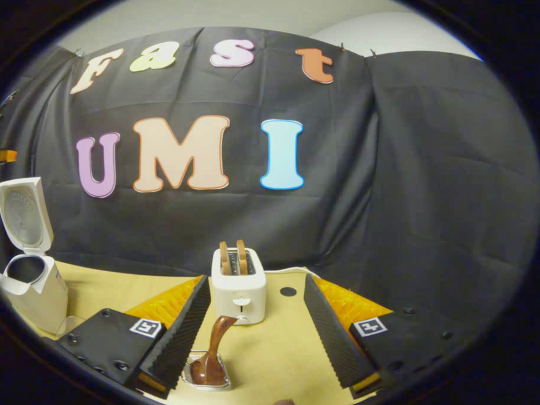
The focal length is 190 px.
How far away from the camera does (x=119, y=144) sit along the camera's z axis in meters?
0.561

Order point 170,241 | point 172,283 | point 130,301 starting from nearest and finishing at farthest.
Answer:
point 130,301 → point 172,283 → point 170,241

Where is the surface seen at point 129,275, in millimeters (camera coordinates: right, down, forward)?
(-511, 307, 520)

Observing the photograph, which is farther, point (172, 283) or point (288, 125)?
point (288, 125)

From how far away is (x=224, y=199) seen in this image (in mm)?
708

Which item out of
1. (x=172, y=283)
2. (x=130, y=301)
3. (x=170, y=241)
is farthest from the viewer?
(x=170, y=241)

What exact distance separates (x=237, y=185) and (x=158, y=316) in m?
0.657

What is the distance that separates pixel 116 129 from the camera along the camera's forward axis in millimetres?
542

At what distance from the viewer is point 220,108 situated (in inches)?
25.55

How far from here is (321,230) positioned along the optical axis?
2.590 ft

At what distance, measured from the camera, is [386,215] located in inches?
28.36

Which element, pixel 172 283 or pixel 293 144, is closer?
pixel 172 283

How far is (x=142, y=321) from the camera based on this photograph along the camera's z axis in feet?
0.195

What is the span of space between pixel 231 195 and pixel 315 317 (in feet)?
2.103

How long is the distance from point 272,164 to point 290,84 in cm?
44.0

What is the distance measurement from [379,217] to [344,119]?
522mm

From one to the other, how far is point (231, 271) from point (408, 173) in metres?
0.758

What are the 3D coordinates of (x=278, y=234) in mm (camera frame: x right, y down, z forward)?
(35, 144, 747)

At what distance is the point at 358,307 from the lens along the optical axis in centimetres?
9.1

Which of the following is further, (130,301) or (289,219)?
(289,219)

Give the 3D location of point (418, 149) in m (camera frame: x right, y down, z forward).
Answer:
(0.606, -0.239, 0.573)

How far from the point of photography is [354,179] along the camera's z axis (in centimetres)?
78.6

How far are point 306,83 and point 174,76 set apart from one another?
59.1 centimetres
